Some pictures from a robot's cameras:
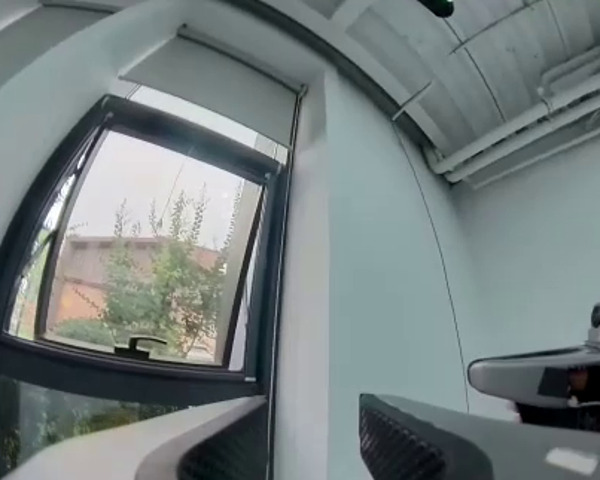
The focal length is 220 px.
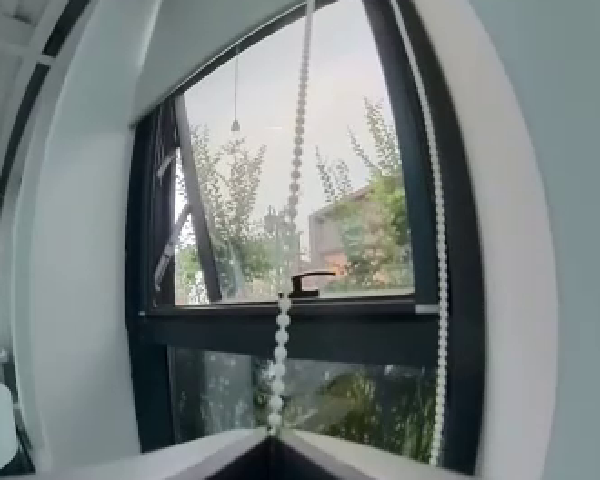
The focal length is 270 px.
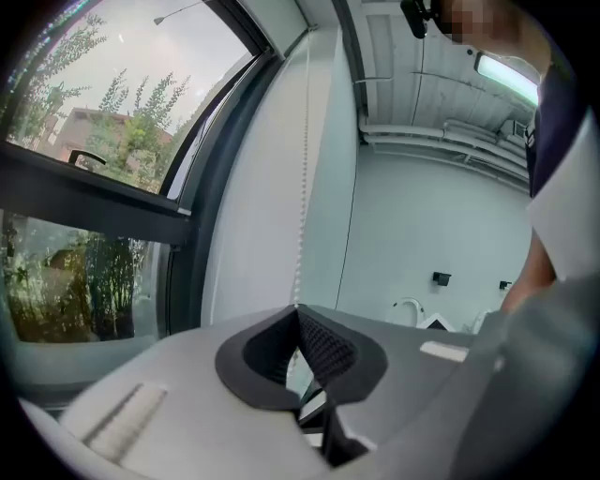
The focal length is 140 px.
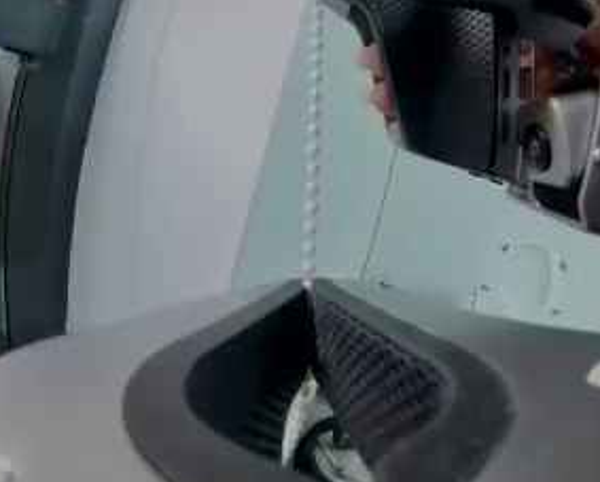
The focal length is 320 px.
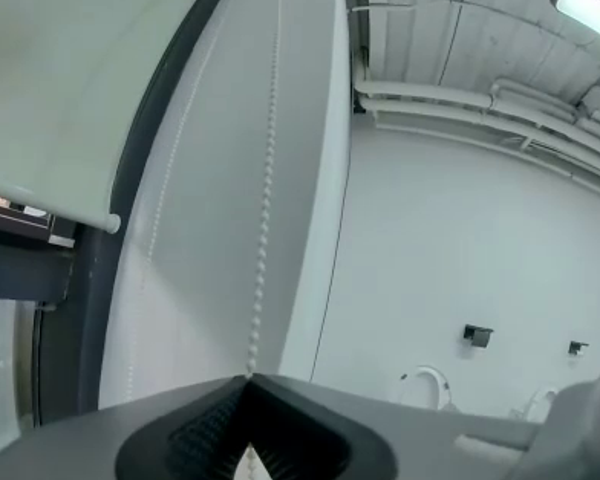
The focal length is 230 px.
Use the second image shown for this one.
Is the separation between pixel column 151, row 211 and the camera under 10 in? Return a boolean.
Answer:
false
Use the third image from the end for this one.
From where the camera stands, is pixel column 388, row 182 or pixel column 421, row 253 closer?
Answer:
Of pixel column 388, row 182 and pixel column 421, row 253, nearest the camera position is pixel column 421, row 253.
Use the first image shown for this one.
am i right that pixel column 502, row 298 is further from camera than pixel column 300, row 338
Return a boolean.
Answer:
true
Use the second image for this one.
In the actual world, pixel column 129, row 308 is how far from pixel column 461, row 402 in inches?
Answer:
Pixel column 129, row 308 and pixel column 461, row 402 are 30 in apart.
